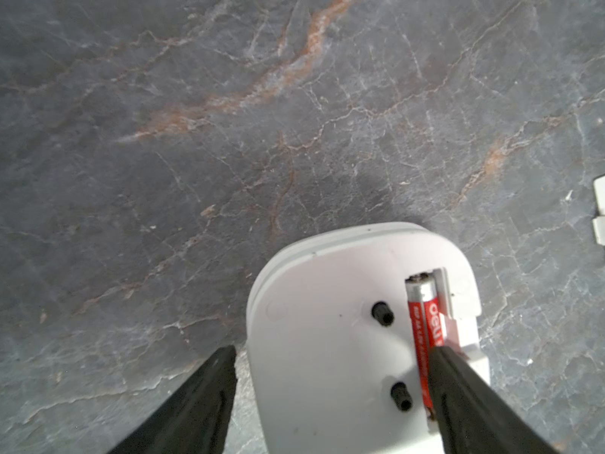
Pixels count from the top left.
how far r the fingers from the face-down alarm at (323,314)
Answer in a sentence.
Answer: The Euclidean distance from the gripper fingertips to the face-down alarm at (323,314) is 2.2cm.
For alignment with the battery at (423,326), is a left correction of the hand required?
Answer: Nope
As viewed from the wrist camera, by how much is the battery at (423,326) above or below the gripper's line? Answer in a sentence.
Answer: To bring the jaws onto the battery at (423,326) vertically in the wrist view, the gripper should travel 1.3cm up.
